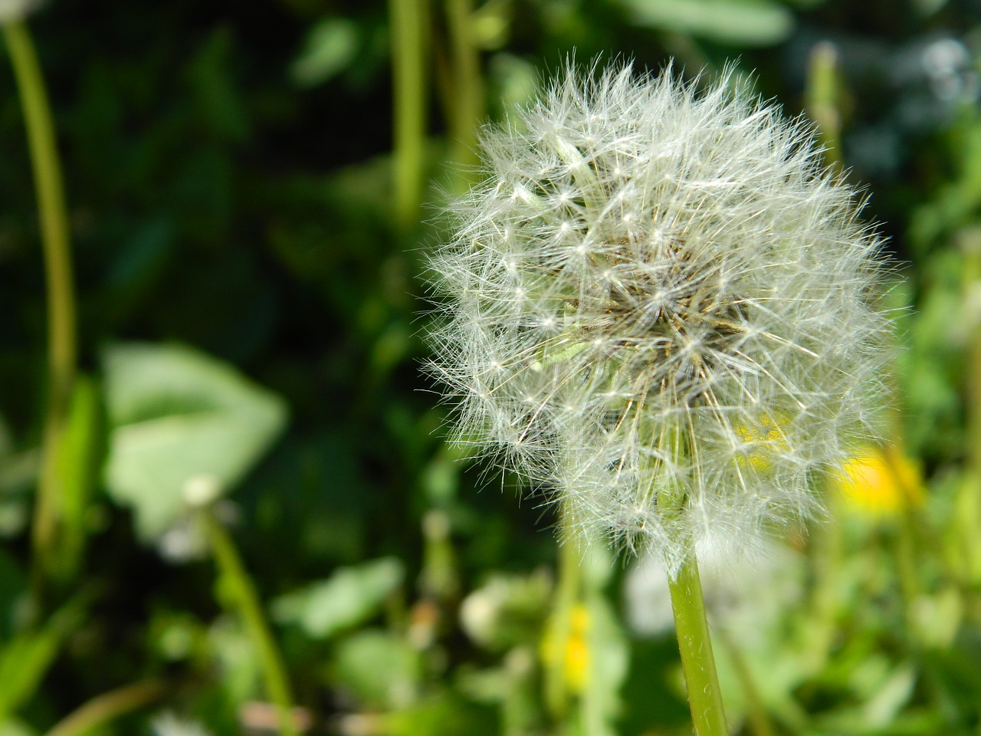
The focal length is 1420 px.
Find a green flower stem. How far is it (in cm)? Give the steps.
Pixel: (562, 623)
Opposite edges: (554, 715), (570, 525)
Span in pixels = √((570 - 554)² + (715 - 525)²) = 191 px
Real span ≈ 2.9 cm
Depth = focal length × real span / span in pixels = 1420 × 2.9 / 191 = 21.6 cm
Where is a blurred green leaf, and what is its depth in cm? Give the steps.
Pixel: (77, 475)
Opposite edges: (66, 577), (90, 377)
Span in pixels = √((90 - 66)² + (577 - 377)²) = 201 px
Real span ≈ 3.6 cm
Depth = focal length × real span / span in pixels = 1420 × 3.6 / 201 = 25.4 cm
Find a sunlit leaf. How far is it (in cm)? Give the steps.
Pixel: (181, 428)
Opposite edges: (112, 494), (237, 373)
Span in pixels = √((237 - 112)² + (494 - 373)²) = 174 px
Real span ≈ 3.1 cm
Depth = focal length × real span / span in pixels = 1420 × 3.1 / 174 = 25.3 cm
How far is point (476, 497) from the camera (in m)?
0.276
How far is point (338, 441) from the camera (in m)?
0.273
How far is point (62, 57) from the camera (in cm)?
31.9
